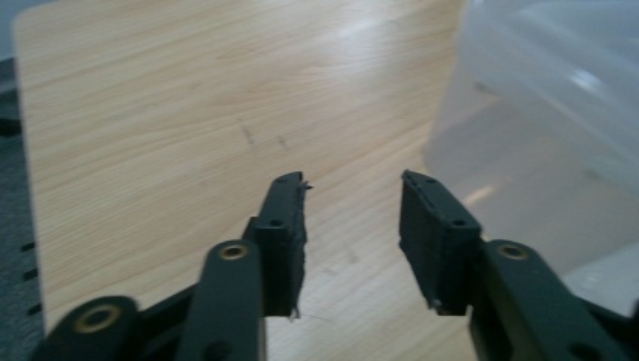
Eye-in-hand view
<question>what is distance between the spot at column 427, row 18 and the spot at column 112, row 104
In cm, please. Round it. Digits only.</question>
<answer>30</answer>
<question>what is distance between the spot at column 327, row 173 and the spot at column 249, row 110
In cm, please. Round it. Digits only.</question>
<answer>9</answer>
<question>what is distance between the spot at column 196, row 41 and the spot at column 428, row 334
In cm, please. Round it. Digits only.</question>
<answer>31</answer>
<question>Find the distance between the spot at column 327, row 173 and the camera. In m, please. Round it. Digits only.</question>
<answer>0.23</answer>
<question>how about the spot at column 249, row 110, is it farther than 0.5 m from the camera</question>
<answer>no</answer>
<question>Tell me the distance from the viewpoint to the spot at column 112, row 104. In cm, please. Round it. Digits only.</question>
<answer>27</answer>
